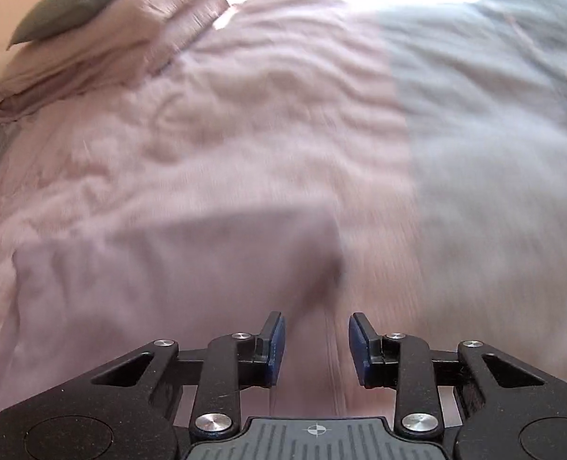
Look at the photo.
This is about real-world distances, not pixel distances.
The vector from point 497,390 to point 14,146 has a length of 89.9 centimetres.
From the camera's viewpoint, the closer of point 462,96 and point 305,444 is point 305,444.
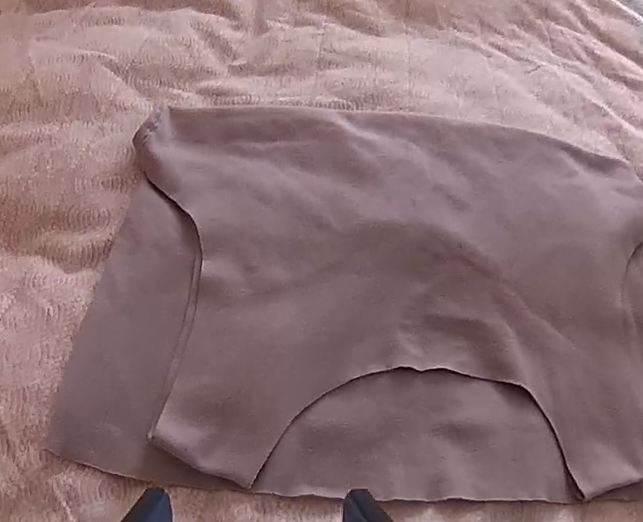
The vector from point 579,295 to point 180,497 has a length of 26.0 centimetres.
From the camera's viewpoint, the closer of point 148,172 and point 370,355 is point 370,355.
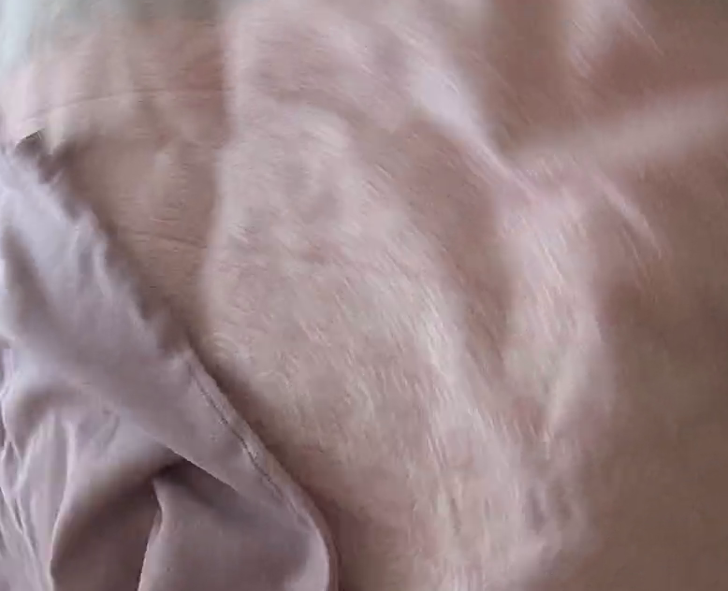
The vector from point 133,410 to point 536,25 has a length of 17.8 centimetres.
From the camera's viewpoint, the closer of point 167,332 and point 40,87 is point 167,332.
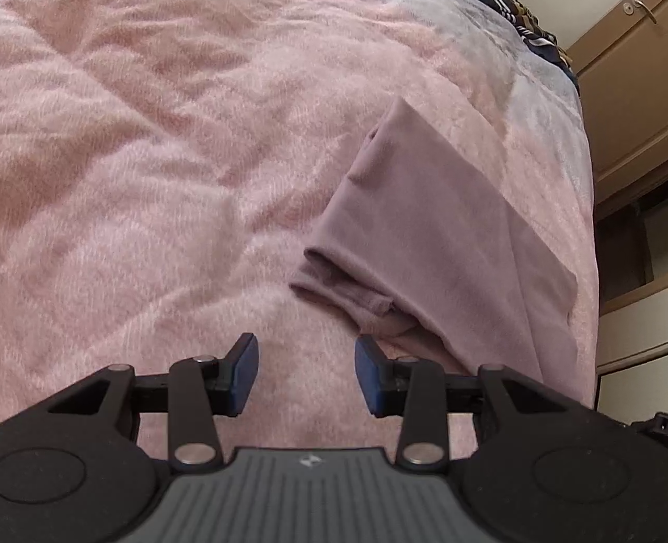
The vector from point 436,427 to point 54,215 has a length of 20.5 centimetres.
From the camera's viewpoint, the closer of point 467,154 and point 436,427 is point 436,427.
